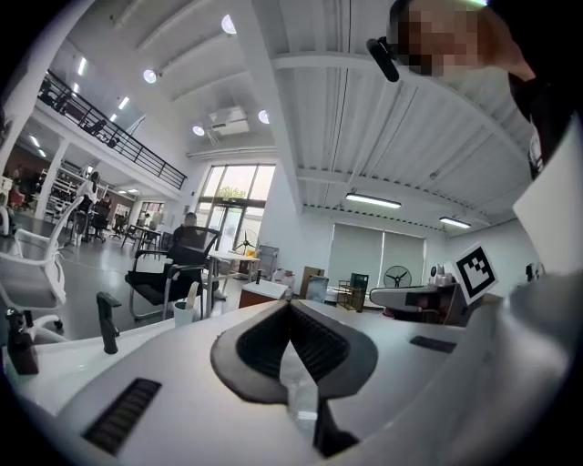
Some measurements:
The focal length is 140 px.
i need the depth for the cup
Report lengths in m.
0.38 m
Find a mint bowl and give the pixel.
I don't see the mint bowl anywhere in the frame.
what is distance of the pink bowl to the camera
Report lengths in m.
I don't see a pink bowl.
